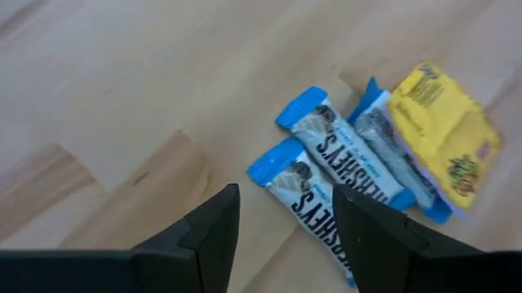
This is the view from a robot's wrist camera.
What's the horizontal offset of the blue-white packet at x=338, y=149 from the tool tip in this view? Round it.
Roughly 3 cm right for the blue-white packet at x=338, y=149.
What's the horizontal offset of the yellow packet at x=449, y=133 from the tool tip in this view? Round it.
Roughly 10 cm right for the yellow packet at x=449, y=133.
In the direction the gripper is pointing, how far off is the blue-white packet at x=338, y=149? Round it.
Estimated 4 cm.
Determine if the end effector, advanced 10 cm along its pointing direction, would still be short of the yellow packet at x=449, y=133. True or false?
False.
